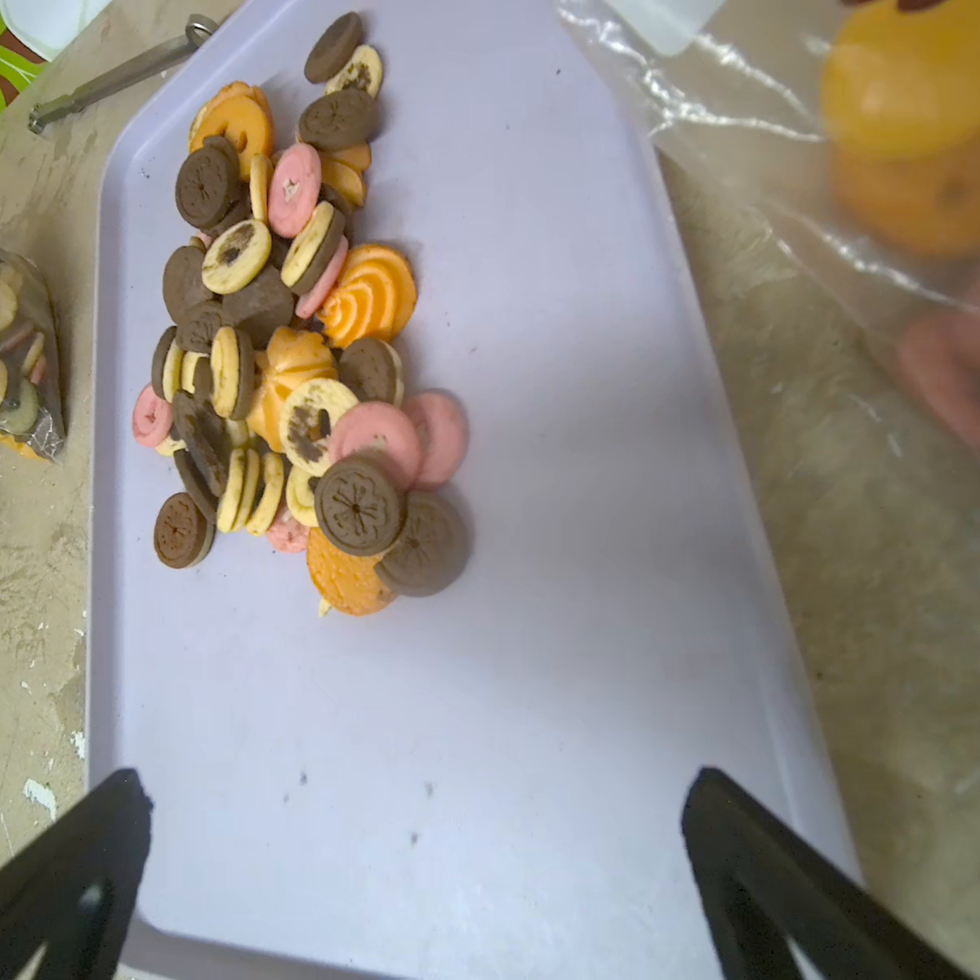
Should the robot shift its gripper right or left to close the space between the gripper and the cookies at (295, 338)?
left
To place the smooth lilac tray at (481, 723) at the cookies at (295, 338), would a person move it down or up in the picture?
up
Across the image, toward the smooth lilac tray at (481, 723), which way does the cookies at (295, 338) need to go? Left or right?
right
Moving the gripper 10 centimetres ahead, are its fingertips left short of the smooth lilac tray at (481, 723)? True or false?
false
